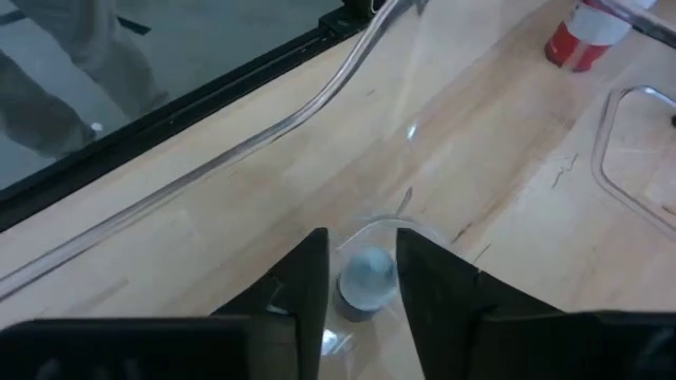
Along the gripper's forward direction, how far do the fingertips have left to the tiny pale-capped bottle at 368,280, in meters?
0.009 m
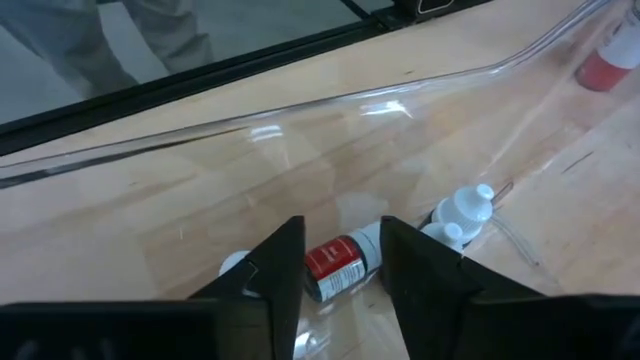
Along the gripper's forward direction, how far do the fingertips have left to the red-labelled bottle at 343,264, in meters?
0.005 m
